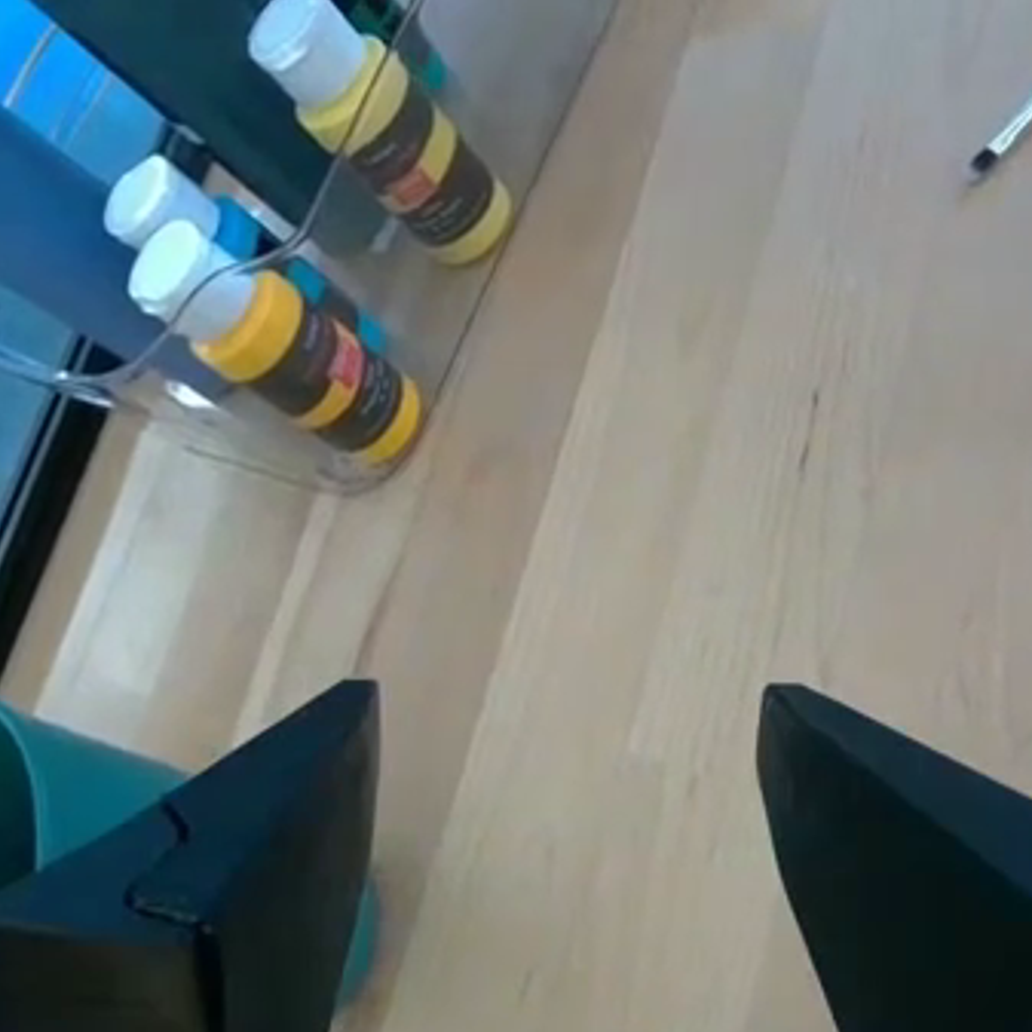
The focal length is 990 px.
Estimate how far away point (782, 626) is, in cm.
24.9
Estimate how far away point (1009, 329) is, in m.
0.243
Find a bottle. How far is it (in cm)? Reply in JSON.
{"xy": [375, 117], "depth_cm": 29.0}
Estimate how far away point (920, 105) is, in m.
0.277
